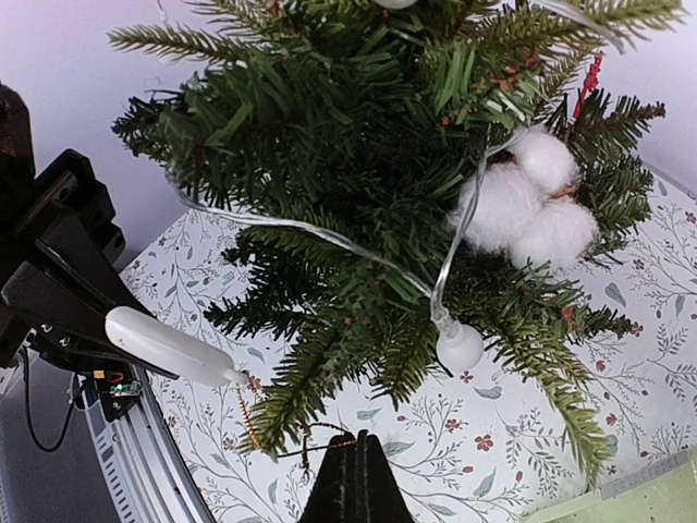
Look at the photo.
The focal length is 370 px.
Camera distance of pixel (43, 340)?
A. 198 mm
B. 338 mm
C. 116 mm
B.
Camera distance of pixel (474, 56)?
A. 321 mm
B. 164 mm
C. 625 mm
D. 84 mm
D.
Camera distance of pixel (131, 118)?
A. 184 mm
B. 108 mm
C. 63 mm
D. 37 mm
B.
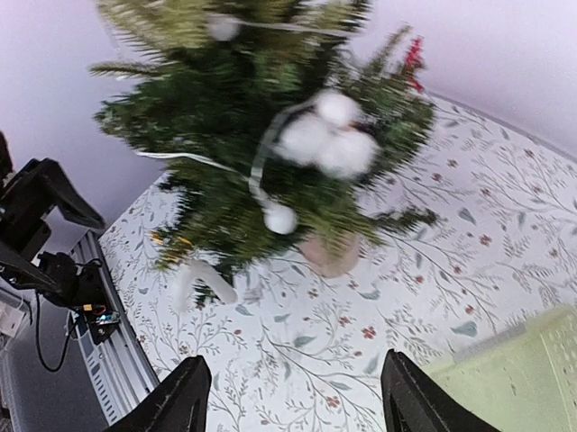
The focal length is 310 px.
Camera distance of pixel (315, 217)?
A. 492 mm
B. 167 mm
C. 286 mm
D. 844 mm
B.
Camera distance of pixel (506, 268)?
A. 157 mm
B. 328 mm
B.
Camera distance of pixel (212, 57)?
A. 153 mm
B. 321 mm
A.
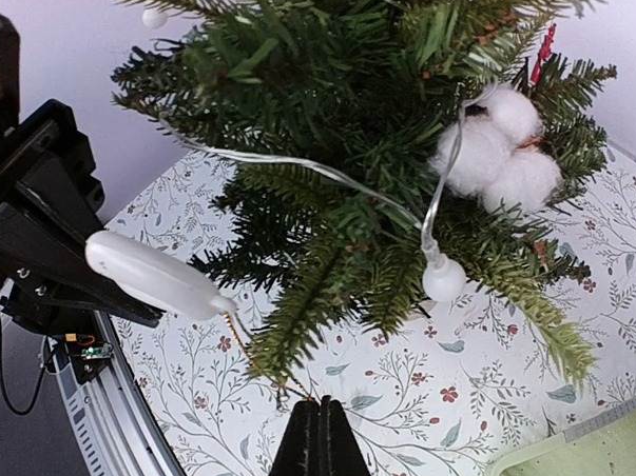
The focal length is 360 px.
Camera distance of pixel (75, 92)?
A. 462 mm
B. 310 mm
A.
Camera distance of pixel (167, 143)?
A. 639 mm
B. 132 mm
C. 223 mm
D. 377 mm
A.
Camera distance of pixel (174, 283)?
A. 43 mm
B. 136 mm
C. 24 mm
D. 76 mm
D.
